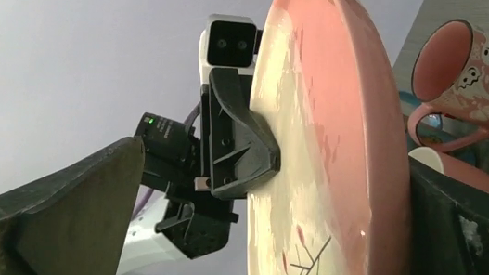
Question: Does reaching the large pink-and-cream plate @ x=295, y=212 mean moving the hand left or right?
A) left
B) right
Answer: B) right

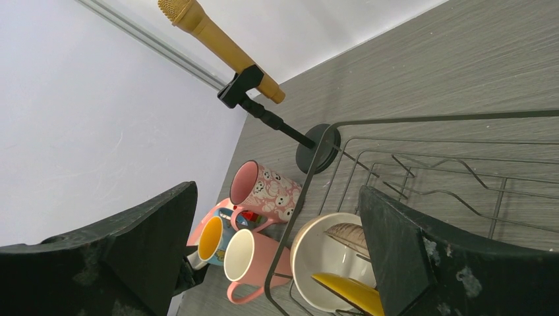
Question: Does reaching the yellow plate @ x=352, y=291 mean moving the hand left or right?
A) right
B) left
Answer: A) right

